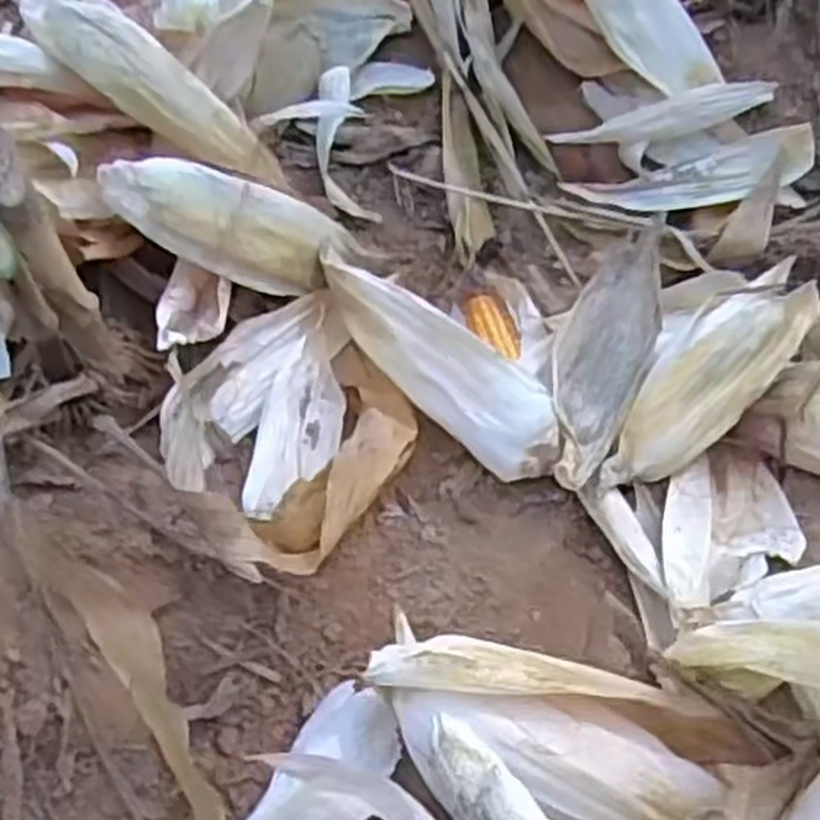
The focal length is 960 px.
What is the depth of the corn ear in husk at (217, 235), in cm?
72.5
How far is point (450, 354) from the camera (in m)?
0.680
